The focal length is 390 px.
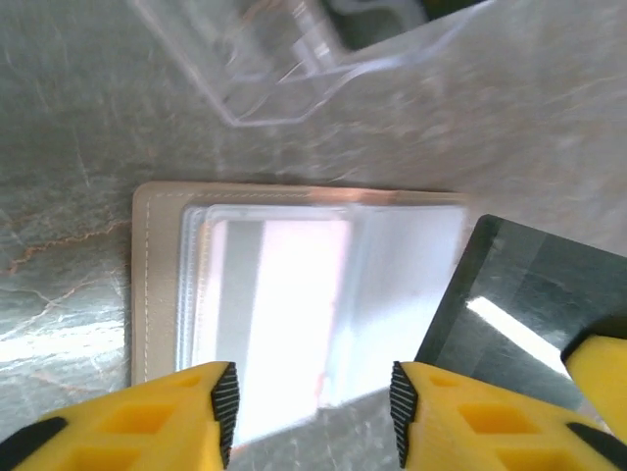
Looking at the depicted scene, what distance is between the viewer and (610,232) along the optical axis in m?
0.34

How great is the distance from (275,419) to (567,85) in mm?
242

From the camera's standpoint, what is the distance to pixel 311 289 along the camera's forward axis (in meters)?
0.15

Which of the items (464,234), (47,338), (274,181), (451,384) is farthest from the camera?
(464,234)

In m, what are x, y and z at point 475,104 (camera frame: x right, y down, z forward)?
(0.079, -0.063, 0.182)

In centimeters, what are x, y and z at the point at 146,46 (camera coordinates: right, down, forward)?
(-4.2, -4.9, 10.0)

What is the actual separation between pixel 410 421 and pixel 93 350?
0.09m

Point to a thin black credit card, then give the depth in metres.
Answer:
(509,305), 0.122 metres

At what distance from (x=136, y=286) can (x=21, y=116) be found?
0.05 m

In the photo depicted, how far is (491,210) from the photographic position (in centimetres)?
21.8

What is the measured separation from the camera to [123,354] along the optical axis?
0.400 ft

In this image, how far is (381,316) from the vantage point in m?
0.18

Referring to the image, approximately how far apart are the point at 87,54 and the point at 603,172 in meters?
0.34

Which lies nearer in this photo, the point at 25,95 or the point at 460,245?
the point at 25,95

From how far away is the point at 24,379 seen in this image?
108 millimetres

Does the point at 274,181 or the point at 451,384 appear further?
the point at 274,181

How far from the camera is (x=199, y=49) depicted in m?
0.11

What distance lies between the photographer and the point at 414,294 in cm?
19.1

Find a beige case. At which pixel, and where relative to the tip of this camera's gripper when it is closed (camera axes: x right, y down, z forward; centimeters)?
(158, 285), offset (-4.8, -2.0, 2.7)
